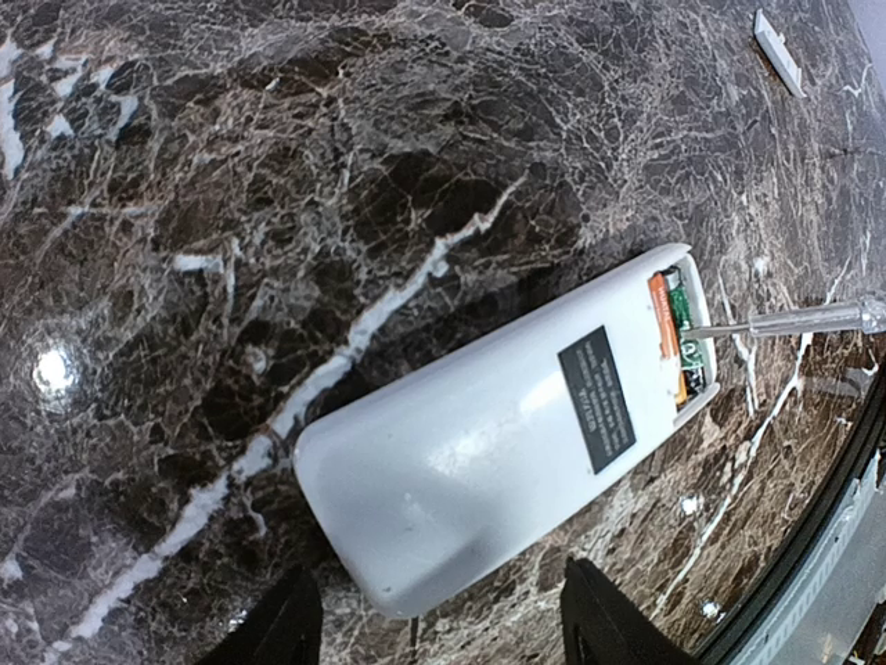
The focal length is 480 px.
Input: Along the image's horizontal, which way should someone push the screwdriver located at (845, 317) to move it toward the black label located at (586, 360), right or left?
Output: left
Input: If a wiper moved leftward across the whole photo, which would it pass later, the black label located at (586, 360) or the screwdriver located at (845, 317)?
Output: the black label
